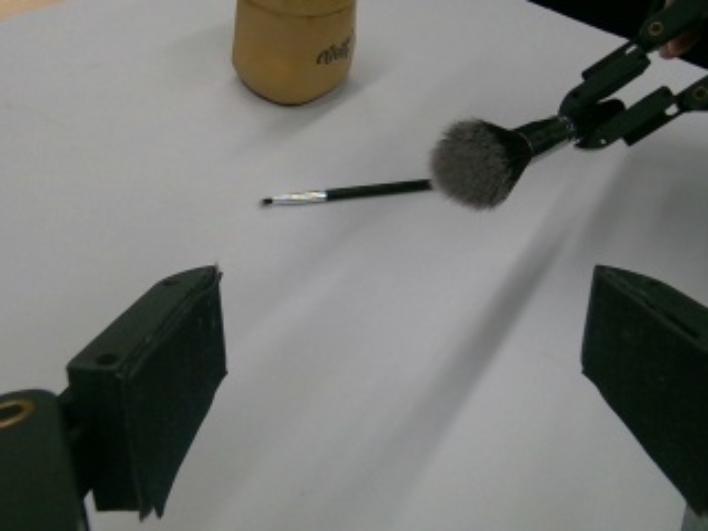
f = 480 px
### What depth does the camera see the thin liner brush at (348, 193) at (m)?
0.275

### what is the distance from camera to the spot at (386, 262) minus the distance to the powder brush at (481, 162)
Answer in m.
0.122

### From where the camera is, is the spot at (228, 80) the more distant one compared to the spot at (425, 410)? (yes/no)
yes

